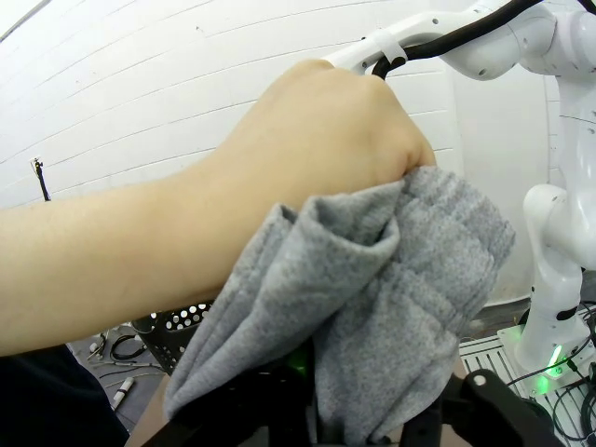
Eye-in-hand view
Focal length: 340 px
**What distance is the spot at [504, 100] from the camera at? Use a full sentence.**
The spot at [504, 100] has a depth from the camera of 1.30 m.

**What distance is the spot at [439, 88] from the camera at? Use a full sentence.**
The spot at [439, 88] has a depth from the camera of 1.44 m.

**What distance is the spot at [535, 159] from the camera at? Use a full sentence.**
The spot at [535, 159] has a depth from the camera of 1.37 m.

